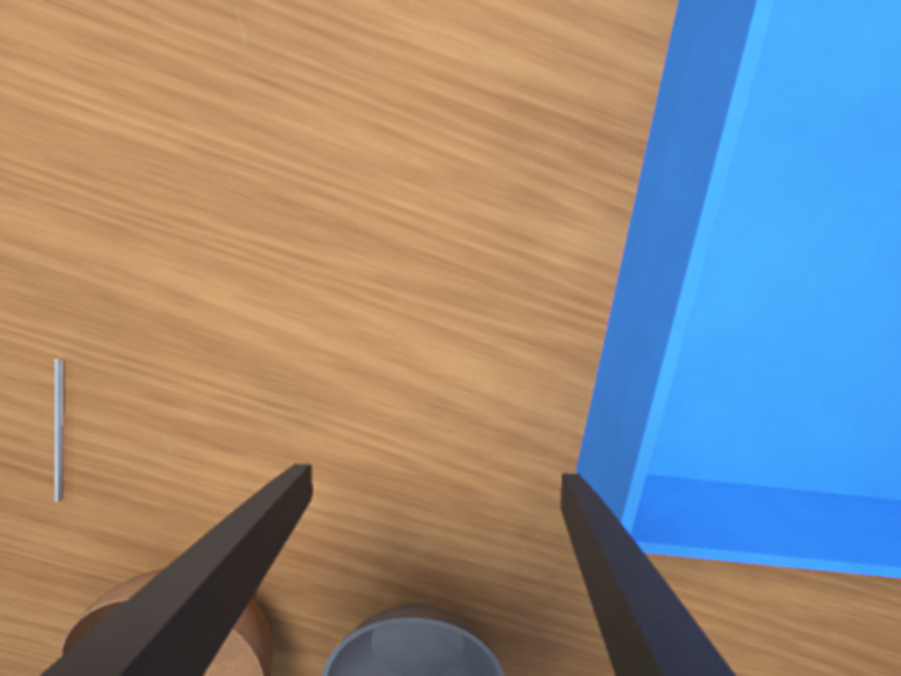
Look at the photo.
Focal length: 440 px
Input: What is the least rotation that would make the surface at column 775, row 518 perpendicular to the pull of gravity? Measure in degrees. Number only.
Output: 90
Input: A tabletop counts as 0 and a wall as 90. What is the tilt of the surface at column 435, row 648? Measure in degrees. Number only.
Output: 0
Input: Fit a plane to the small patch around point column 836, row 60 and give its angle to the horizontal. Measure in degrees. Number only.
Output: 0
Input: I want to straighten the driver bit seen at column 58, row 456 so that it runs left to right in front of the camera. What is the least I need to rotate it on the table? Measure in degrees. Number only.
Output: 76
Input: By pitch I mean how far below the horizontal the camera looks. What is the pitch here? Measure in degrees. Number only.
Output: 74
